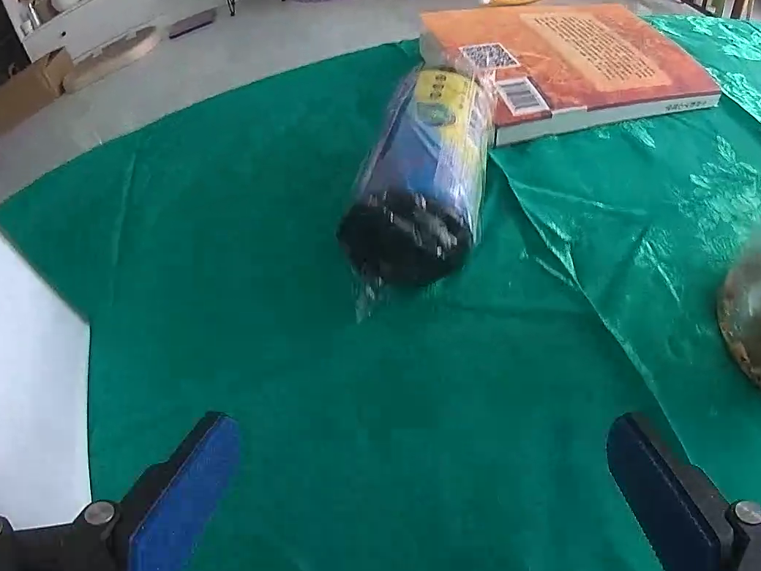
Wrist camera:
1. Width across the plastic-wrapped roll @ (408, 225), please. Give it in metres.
Probably around 0.051 m.
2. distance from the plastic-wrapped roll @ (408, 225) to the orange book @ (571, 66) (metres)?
Estimated: 0.197 m.
